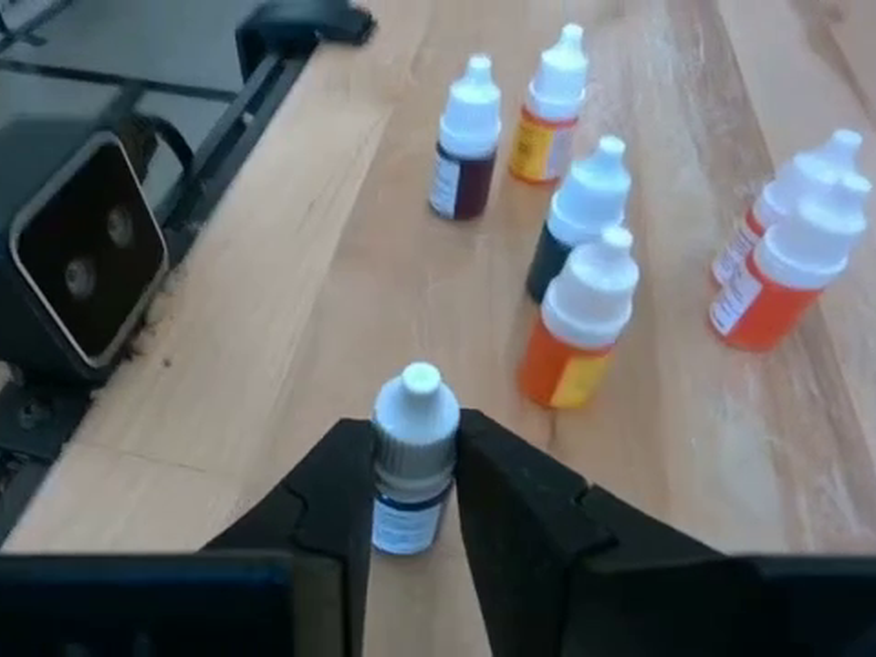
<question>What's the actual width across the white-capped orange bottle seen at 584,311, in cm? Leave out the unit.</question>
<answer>1.7</answer>
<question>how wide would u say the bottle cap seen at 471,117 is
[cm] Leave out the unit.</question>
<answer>1.5</answer>
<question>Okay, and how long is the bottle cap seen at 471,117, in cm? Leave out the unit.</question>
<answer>2.6</answer>
